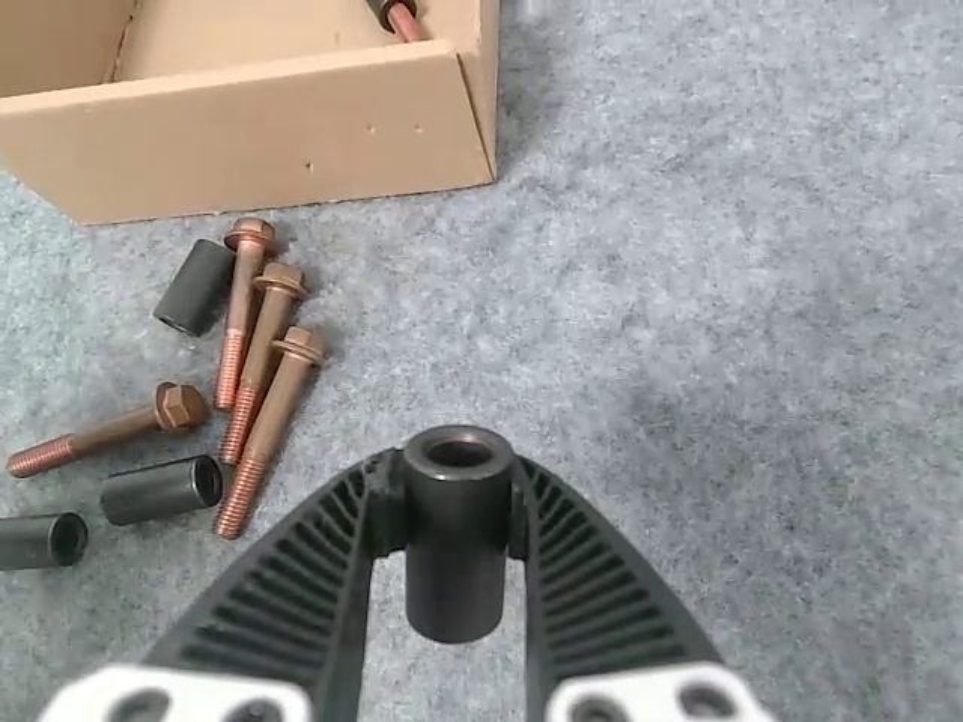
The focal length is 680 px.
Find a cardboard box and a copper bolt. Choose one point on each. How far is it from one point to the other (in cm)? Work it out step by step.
Cardboard box: at (148, 109), depth ≈ 22.8 cm
Copper bolt: at (303, 346), depth ≈ 23.6 cm
Difference across the image ≈ 9.4 cm
Depth difference = 23.6 - 22.8 = 0.8 cm
Straight-line distance = √(difference across the image² + depth difference²) = √(9.4² + 0.8²) = 9.4 cm
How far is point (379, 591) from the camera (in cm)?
21.5
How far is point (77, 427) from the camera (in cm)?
25.6
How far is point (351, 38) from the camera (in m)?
0.310
